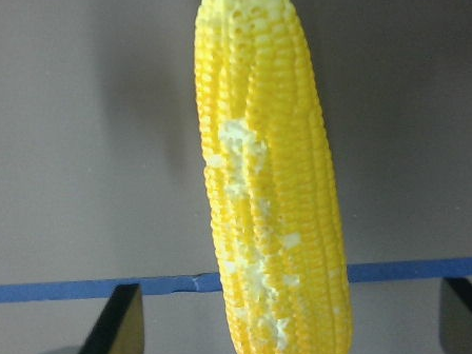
Question: How far from the camera would you say the corn at pixel (269, 170) is in centimeters? No need to be exact.
Answer: The corn at pixel (269, 170) sits about 17 cm away.

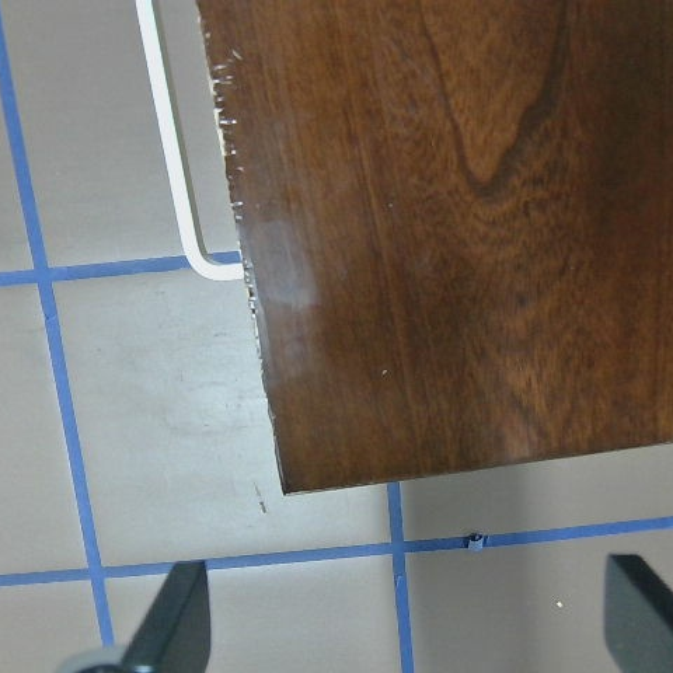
Question: How far from the camera would you say the white handle at pixel (171, 140) is in centimeters? No need to be exact.
Answer: The white handle at pixel (171, 140) sits about 30 cm away.

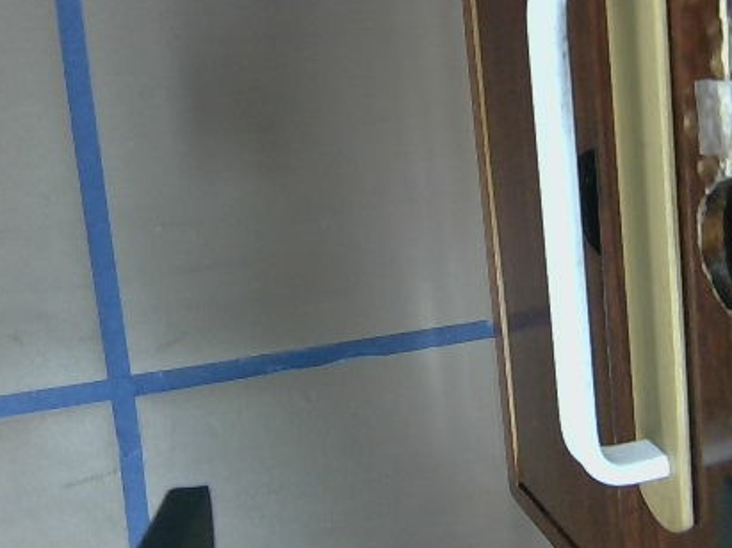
Question: How far from the camera would you say the white handle at pixel (629, 463) is in centimeters? No need to be exact.
Answer: The white handle at pixel (629, 463) sits about 26 cm away.

